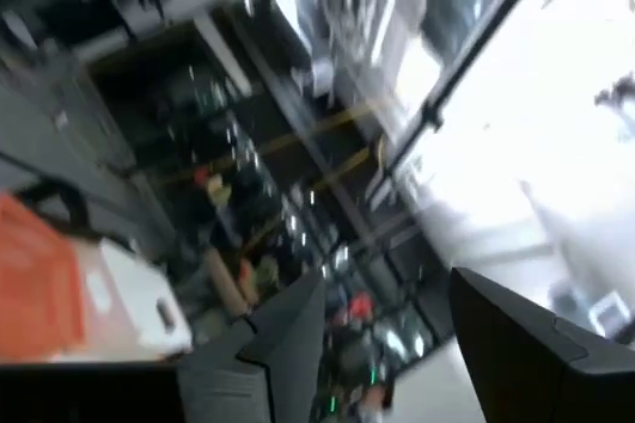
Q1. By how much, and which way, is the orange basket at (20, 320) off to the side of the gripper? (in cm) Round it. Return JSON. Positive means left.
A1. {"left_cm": 31}

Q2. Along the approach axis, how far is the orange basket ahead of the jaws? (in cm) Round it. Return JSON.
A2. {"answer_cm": 20}

